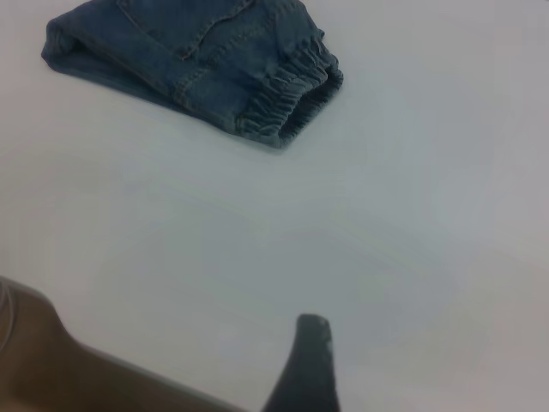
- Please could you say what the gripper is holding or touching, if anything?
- The gripper does not appear to be holding anything.
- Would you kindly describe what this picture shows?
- A blue denim garment with a gathered elastic edge lies at the top of a plain white surface, with a blurry dark tip and a brown shape along the bottom edge.
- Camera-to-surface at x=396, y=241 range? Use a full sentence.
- The camera is separated from the surface at x=396, y=241 by 464 mm.
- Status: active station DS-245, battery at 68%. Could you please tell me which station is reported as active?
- Station DS-245
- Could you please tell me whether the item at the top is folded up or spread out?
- It appears to be folded up into a compact bundle.
